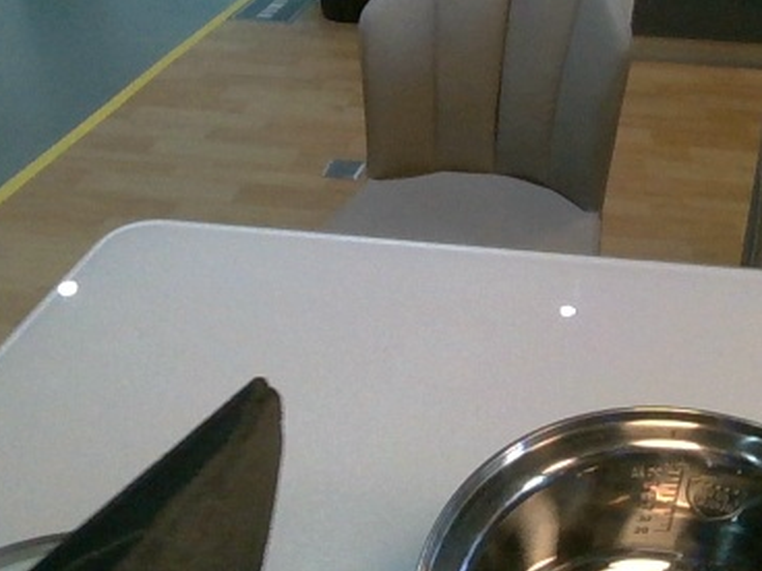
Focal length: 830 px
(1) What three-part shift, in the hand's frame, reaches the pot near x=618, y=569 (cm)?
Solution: 7cm to the right, 28cm down, 19cm forward.
